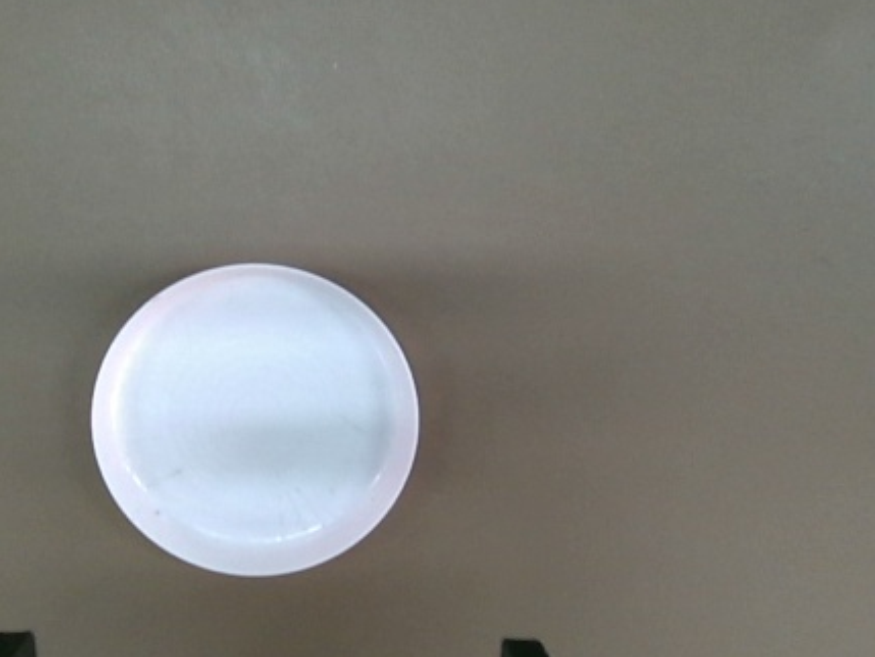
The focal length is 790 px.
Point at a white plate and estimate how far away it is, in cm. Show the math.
Location: (255, 398)
Opposite edges: (92, 419), (417, 419)
Size in pixels = 417 - 92 = 325 px
True size ≈ 18.3 cm
Depth = focal length · true size / size in pixels = 790 · 18.3 / 325 = 44.5 cm
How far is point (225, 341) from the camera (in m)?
0.449
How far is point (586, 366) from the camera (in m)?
0.467
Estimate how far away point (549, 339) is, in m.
0.462
